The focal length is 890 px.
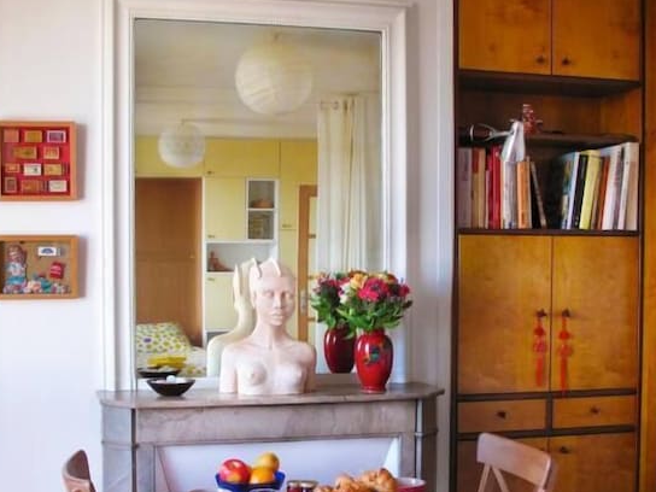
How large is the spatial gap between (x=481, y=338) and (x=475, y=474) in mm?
505

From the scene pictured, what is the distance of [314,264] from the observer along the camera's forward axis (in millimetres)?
3151

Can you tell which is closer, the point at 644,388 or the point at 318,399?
the point at 318,399

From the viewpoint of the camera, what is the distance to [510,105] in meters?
3.64

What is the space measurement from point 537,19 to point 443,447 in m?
1.62

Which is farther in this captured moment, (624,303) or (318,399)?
(624,303)

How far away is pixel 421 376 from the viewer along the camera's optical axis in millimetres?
3223

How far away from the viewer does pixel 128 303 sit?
3006 millimetres

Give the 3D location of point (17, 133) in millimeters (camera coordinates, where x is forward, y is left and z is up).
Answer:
(2953, 1011, 364)

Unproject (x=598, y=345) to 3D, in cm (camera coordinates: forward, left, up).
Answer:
(340, -104, -38)

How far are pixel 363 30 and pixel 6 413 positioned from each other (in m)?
1.80

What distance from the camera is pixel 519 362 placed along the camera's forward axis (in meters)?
3.32

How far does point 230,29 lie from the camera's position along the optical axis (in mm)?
3167

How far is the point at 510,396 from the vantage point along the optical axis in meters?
3.30

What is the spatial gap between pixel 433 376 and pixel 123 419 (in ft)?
3.71

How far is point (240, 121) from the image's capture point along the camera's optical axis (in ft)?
10.3

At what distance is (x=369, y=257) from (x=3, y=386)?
1324 millimetres

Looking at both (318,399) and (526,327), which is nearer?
(318,399)

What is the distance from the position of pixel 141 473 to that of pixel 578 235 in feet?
5.96

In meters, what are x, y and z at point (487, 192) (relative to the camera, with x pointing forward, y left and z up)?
(3.35, -0.60, 0.20)

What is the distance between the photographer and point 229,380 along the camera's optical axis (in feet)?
9.40
